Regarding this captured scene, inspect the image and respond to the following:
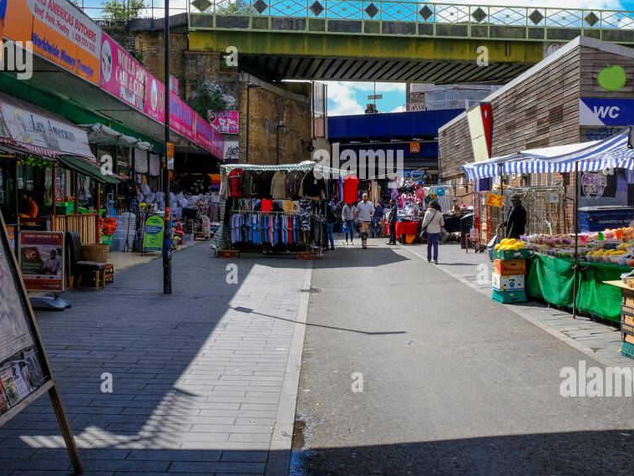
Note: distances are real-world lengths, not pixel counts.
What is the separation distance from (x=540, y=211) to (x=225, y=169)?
9361 millimetres

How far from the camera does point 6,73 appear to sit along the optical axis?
13.0 m

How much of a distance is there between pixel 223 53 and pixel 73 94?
19.2m

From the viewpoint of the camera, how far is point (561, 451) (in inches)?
185

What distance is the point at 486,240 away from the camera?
2045 centimetres

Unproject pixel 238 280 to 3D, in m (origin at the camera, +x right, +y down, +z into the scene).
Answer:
(-1.69, 0.91, 14.44)

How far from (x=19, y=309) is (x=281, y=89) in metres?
39.9

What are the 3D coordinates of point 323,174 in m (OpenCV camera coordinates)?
(0.23, -2.01, 20.58)

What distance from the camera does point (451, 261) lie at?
18.6 metres

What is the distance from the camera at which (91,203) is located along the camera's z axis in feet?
60.0

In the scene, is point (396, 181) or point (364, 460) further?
point (396, 181)

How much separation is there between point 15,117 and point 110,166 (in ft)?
33.5

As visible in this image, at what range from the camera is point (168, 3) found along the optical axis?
12549mm

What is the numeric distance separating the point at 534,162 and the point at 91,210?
455 inches

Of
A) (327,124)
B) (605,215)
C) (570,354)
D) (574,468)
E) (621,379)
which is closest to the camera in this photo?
(574,468)

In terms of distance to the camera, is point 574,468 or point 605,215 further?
point 605,215

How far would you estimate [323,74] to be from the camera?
132ft

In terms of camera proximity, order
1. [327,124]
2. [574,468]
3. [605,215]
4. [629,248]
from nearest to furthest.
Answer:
[574,468] < [629,248] < [605,215] < [327,124]

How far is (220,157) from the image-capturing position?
3544 centimetres

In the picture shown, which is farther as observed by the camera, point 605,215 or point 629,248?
point 605,215

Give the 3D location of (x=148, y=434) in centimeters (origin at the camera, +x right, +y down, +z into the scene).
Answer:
(-126, 147, 510)

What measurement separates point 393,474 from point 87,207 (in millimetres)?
15266

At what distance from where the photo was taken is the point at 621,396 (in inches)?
232
